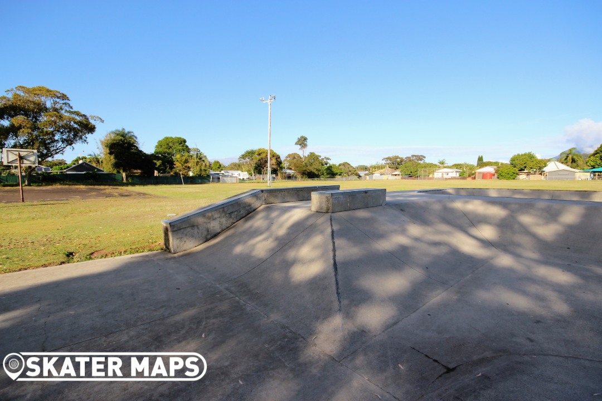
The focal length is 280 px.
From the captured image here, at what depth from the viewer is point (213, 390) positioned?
8.00 ft

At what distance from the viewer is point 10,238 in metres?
8.31

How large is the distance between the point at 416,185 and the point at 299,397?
108 feet

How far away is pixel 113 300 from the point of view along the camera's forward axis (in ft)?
13.7

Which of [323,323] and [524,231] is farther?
[524,231]

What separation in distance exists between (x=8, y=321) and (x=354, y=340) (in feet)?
13.9

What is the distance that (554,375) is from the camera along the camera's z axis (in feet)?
7.84

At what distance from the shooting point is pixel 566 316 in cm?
328

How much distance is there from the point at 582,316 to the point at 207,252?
6316 mm

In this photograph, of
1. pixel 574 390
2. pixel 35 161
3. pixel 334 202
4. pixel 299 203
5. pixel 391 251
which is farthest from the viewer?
pixel 35 161

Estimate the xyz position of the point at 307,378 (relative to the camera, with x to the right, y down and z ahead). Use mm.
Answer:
(62, 1597, 2547)

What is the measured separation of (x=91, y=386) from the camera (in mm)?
2508

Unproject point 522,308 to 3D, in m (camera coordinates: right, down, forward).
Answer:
(2.72, 1.33, 3.49)

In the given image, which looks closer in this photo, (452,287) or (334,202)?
(452,287)

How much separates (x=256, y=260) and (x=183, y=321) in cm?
207

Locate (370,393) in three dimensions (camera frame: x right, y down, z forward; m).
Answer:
(0.57, 1.60, 2.35)

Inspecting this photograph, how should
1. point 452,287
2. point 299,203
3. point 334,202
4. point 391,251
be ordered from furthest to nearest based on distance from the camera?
point 299,203, point 334,202, point 391,251, point 452,287

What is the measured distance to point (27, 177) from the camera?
1501 inches

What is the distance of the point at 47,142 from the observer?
38250 millimetres

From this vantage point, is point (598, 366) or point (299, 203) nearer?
point (598, 366)

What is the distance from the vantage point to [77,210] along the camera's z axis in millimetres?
15258

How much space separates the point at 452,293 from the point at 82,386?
431 centimetres

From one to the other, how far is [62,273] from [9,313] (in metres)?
1.71
